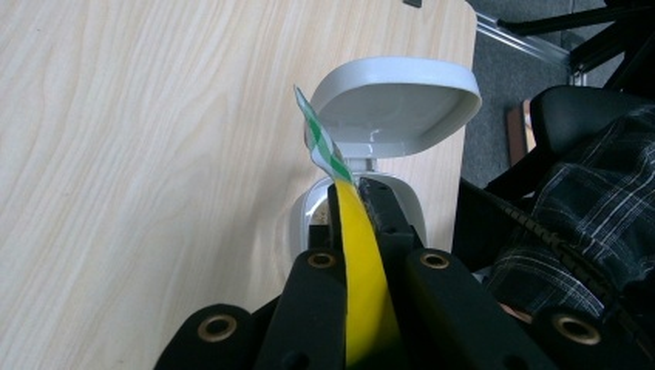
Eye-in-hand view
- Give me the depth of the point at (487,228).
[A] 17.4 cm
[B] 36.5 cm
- [B] 36.5 cm
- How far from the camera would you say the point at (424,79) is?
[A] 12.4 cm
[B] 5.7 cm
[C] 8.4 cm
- [A] 12.4 cm
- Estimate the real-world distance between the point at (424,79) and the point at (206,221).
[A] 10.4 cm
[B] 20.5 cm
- [B] 20.5 cm
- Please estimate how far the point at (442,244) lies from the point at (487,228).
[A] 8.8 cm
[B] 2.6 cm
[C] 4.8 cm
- [A] 8.8 cm
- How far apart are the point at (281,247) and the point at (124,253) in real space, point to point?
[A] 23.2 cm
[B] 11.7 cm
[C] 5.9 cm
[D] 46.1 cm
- [B] 11.7 cm
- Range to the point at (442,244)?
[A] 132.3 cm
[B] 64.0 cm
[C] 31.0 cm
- [C] 31.0 cm
